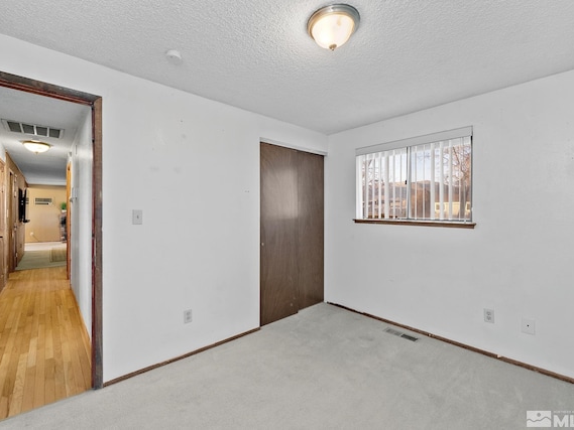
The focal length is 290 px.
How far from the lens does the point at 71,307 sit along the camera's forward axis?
3.70 metres

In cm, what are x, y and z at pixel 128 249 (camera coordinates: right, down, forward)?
(-123, 26, 216)

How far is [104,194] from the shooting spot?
204 centimetres

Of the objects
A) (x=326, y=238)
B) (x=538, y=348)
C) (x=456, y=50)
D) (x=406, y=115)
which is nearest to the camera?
(x=456, y=50)

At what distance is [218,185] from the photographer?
2.72 metres

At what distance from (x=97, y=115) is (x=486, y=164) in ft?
10.6

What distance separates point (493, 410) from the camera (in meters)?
1.91

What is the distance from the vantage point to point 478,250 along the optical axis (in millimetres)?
2711

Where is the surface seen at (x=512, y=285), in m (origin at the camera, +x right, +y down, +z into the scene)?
(1.91, 0.60, 2.54)

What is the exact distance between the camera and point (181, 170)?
2.45m

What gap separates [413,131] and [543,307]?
192 cm

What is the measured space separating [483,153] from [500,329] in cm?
156

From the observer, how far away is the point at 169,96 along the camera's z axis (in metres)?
2.38

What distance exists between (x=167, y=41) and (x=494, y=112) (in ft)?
8.83

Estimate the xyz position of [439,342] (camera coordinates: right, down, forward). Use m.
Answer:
(1.46, 1.24, 2.86)

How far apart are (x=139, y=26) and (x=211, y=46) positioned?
415mm

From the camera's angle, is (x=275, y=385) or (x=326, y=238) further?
(x=326, y=238)

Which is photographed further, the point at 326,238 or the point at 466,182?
the point at 326,238

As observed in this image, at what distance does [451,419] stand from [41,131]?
4963mm

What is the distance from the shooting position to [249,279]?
301cm

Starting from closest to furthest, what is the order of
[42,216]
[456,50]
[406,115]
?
[456,50] → [406,115] → [42,216]

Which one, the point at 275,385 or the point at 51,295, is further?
the point at 51,295

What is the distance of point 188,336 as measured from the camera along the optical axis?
250cm
